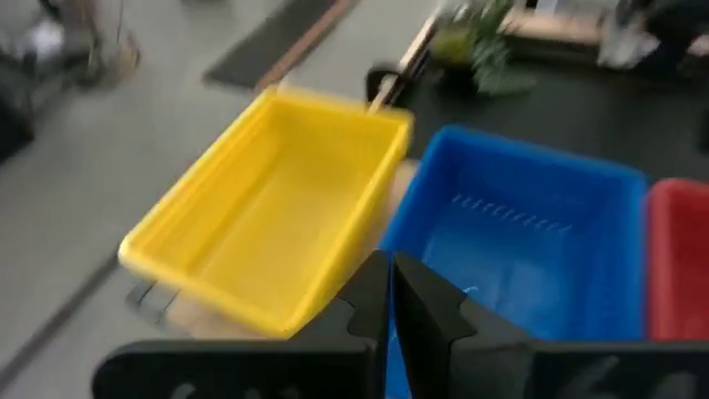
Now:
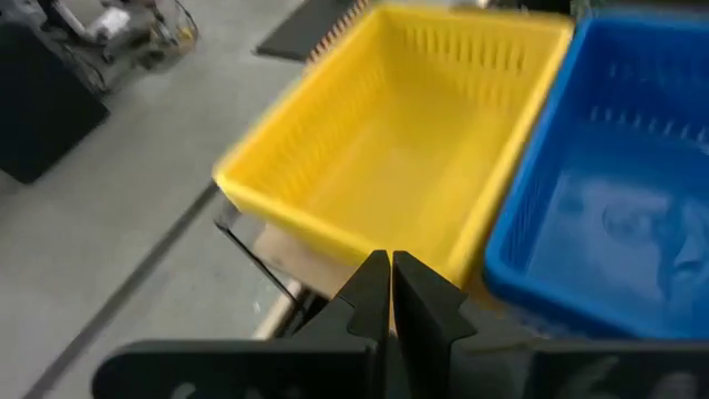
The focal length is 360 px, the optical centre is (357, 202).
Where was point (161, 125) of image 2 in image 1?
[95, 152]
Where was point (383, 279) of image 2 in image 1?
on the gripper
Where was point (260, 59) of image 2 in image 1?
[206, 87]
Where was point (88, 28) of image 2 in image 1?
[14, 44]
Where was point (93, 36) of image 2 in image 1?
[20, 54]
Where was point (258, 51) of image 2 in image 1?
[205, 77]
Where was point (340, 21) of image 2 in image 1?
[287, 54]
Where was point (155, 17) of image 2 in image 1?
[93, 38]
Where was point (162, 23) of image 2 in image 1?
[101, 46]
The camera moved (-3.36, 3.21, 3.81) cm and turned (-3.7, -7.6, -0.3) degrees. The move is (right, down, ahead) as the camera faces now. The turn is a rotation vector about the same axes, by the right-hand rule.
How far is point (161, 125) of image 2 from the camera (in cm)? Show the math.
In image 1: (95, 152)
Lens distortion: small
With the camera's turn undone = (95, 152) rotated by (3.7, 7.6, 0.3) degrees = (160, 132)
Parallax in y = 132 - 125 = 7 px, too small to triangulate
Depth by eye ≈ 202.1 cm
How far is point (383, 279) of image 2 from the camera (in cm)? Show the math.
In image 1: it moves with the camera, so can't triangulate
Depth by eye ≈ 8.3 cm
